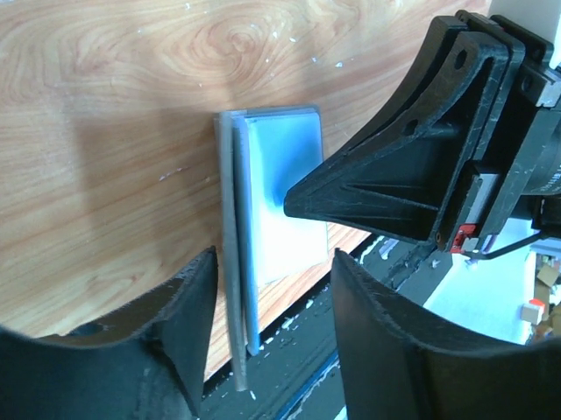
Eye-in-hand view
Euclidean distance the surface at [259, 39] to the surface at [138, 354]: 18.8 cm
closest between the surface at [259, 39] and the surface at [138, 354]: The surface at [138, 354]
the surface at [166, 157] vs the surface at [59, 121] nearer: The surface at [59, 121]
